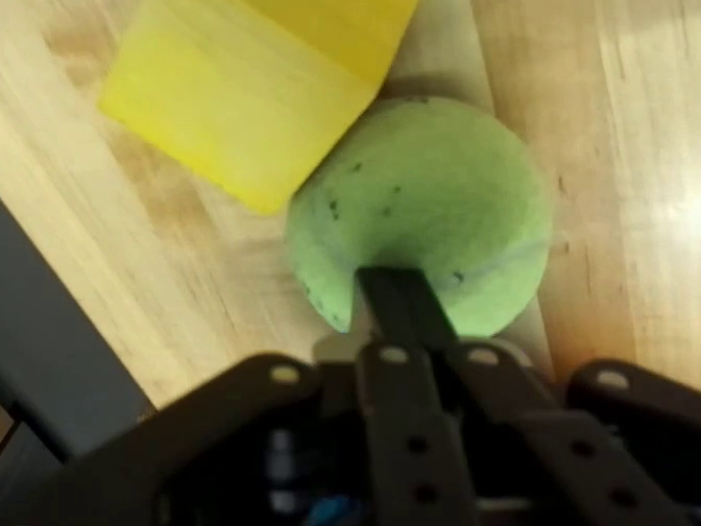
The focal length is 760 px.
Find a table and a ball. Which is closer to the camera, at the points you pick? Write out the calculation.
Table: pixel (665, 104), depth ≈ 18.6 cm
Ball: pixel (440, 188), depth ≈ 16.4 cm
Compare the depths: 16.4 < 18.6
Closer: ball
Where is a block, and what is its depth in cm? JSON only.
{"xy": [270, 47], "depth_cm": 15.0}
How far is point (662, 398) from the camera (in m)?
0.114
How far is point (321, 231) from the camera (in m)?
0.174
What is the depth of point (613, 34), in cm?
17.9
